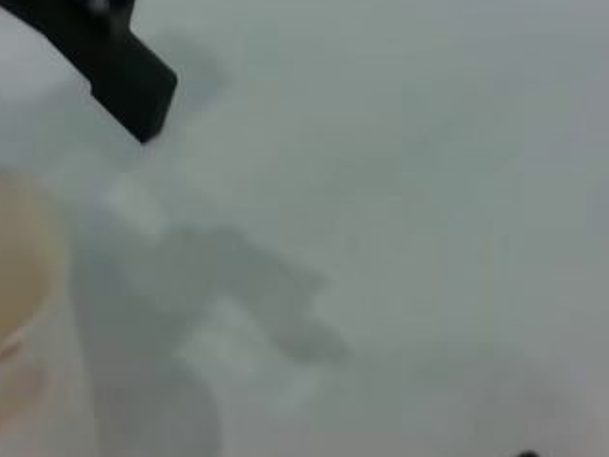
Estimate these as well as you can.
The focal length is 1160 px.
<question>How far into the scene is the surface at (108,246), counting from the camera?</question>
<answer>Approx. 0.385 m</answer>
<question>Checking: how far is the surface at (448,317) from my camera right now?</question>
<answer>Approx. 0.353 m</answer>
<question>Tell me: the surface at (127,344) or the surface at (64,346), which is nearer the camera?</question>
<answer>The surface at (64,346)</answer>
<question>How far does the camera sit from the surface at (492,340)?</question>
<answer>Approx. 0.346 m</answer>
